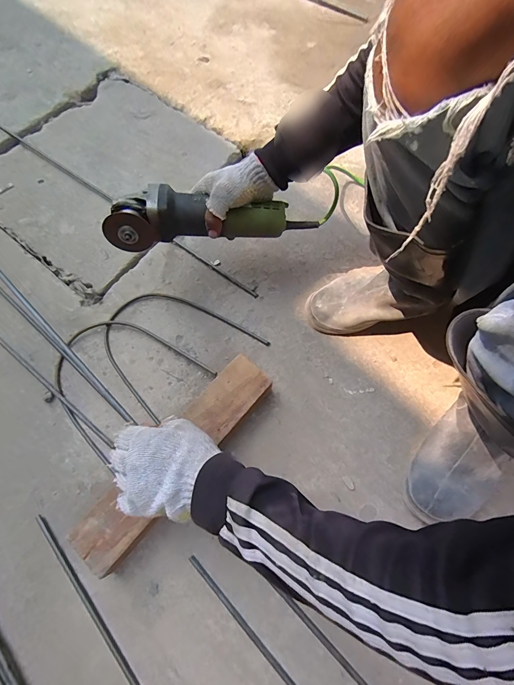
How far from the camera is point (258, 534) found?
0.849 ft

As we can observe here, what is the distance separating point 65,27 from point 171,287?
3.674 feet

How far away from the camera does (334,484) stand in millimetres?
509

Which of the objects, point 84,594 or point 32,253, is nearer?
point 84,594

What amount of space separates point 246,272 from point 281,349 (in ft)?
0.610

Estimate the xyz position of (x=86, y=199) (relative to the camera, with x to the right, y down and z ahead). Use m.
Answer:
(-0.408, -0.342, 0.786)

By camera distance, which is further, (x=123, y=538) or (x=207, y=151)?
(x=207, y=151)

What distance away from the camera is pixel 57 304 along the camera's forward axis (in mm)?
641

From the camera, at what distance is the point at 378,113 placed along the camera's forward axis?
24.1cm

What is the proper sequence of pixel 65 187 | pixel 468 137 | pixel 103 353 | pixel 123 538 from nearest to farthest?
pixel 468 137, pixel 123 538, pixel 103 353, pixel 65 187

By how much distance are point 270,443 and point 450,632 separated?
0.380 metres

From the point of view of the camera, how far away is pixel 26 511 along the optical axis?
0.501m

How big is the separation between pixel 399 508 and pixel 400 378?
20.6 cm

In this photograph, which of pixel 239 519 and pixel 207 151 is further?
pixel 207 151

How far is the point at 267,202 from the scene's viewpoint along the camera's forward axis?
0.542 m

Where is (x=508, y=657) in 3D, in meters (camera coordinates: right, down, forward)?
(0.115, 0.143, 0.149)

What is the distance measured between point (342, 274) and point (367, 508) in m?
0.418

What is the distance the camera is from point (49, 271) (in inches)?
27.39

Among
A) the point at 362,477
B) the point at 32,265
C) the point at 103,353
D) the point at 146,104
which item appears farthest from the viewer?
the point at 146,104

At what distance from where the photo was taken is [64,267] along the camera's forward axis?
2.284 ft

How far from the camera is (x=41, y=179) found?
0.816 meters

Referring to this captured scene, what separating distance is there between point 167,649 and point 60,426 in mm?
361

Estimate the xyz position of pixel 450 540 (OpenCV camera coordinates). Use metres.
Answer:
(0.120, 0.123, 0.203)
